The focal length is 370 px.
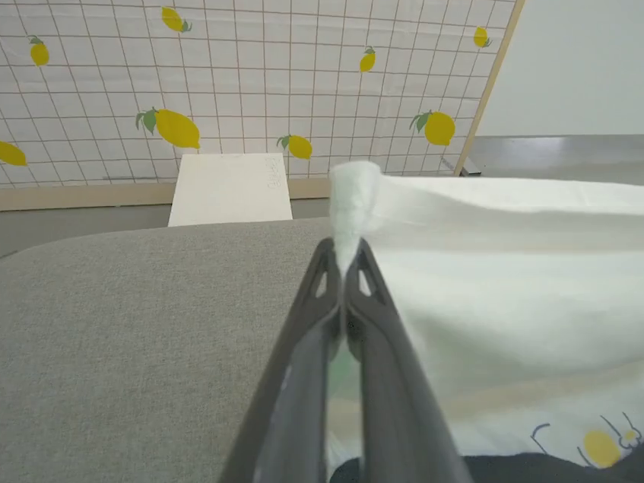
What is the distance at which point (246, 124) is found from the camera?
2.599 feet

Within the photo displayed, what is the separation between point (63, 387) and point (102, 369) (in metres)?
0.025

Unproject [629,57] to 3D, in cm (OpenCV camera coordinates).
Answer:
(91.7, -54.8, 103.9)

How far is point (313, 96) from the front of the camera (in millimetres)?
773

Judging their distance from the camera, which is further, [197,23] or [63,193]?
[63,193]

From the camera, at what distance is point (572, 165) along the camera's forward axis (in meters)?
1.208

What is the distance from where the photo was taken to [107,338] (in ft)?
0.910

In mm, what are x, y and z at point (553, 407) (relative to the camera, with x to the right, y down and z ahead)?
(160, 115, 257)

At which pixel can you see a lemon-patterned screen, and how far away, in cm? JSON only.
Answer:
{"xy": [71, 76], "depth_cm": 66.3}

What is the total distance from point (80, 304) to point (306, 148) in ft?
2.094

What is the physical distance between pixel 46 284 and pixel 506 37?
88.4 centimetres

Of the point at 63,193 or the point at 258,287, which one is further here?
the point at 63,193

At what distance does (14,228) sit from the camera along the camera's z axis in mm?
827

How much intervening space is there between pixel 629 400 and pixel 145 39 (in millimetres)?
808

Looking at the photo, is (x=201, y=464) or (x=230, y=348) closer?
(x=201, y=464)

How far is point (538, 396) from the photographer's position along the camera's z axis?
26.2 centimetres

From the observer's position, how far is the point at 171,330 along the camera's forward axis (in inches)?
11.14

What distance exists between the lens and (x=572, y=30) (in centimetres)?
95.2
